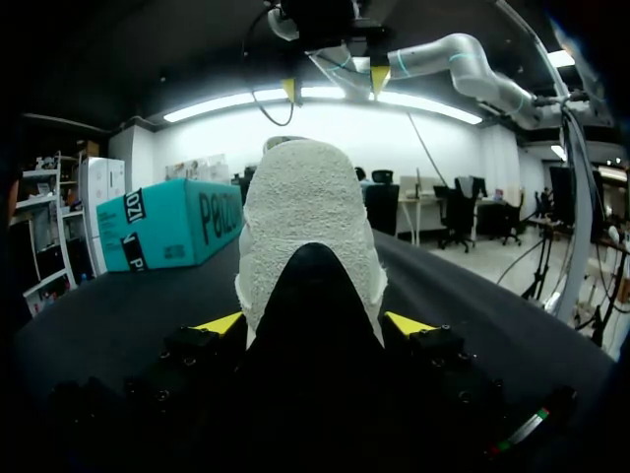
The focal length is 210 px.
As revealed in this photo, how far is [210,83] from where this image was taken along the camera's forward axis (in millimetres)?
2224

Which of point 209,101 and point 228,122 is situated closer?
point 209,101

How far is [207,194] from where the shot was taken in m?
0.390

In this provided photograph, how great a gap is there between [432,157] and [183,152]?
4.461 meters

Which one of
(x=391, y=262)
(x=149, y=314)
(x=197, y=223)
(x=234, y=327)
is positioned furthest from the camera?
(x=197, y=223)

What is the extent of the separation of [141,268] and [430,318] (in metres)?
0.476

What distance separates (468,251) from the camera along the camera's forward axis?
2469 millimetres

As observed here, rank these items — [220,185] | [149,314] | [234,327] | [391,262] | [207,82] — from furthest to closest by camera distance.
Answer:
[207,82] → [220,185] → [391,262] → [149,314] → [234,327]

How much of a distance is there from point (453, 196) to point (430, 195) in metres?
0.610

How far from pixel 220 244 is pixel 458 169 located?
4399 mm

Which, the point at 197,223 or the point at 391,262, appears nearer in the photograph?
the point at 391,262

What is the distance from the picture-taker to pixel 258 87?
230.9 cm

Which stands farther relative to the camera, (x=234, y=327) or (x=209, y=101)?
(x=209, y=101)

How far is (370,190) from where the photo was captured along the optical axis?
211.4 centimetres

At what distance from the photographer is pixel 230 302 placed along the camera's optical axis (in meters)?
0.200

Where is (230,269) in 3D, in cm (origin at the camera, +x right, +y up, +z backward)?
(-13.2, -4.3, -30.5)

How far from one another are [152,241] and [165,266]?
5.5 centimetres

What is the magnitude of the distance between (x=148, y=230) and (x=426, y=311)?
440mm

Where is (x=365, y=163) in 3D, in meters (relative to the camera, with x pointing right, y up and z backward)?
(0.816, 1.275, -3.139)

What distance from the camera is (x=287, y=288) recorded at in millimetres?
80

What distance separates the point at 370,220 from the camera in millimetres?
2241

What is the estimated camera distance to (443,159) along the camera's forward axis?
3204 millimetres

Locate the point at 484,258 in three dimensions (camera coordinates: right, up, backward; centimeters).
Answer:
(232.8, -23.2, -215.3)
